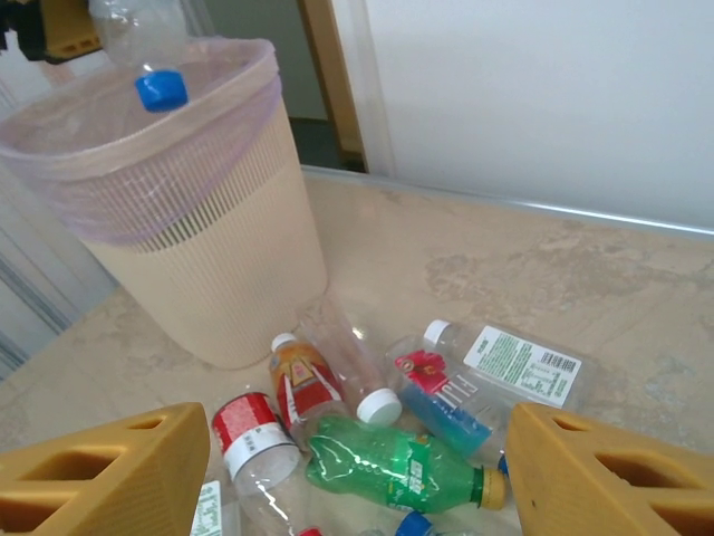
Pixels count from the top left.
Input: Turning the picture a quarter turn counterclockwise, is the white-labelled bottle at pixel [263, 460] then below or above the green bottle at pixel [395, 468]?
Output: below
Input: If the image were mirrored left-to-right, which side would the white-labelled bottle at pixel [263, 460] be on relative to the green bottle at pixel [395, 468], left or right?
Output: right
